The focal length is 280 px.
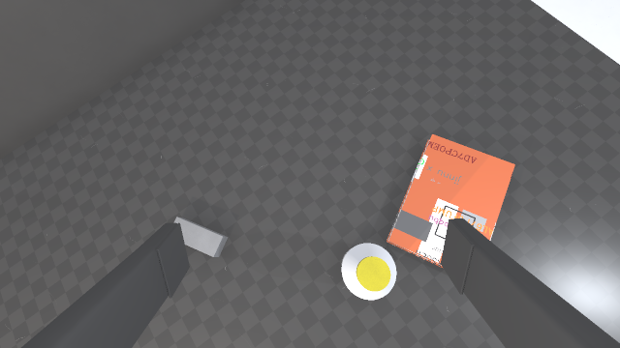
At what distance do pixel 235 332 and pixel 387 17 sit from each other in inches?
22.82

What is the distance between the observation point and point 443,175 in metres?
0.402

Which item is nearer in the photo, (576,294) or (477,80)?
(576,294)

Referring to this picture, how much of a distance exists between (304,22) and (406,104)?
252mm

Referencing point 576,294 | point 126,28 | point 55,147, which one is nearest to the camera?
point 576,294

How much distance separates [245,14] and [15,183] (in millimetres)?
523

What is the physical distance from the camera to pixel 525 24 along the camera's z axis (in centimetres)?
48.0

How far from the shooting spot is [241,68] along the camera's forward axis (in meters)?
0.518

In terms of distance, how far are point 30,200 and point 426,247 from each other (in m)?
0.657

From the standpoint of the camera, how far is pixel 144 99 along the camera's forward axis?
1.714ft

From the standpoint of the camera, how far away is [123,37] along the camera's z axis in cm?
48.1

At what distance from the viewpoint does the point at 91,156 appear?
50.0cm

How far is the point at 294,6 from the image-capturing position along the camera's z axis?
545 mm

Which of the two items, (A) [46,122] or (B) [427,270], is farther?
(A) [46,122]

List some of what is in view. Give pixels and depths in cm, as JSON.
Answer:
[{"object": "book", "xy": [449, 195], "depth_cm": 39.3}, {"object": "bottle", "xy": [368, 271], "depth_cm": 25.4}, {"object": "block", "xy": [201, 238], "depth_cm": 41.7}]

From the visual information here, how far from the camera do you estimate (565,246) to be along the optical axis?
1.249 ft

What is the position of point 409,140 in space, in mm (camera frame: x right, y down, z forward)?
(158, -53, 445)

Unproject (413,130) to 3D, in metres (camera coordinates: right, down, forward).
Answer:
(0.165, -0.069, 0.449)
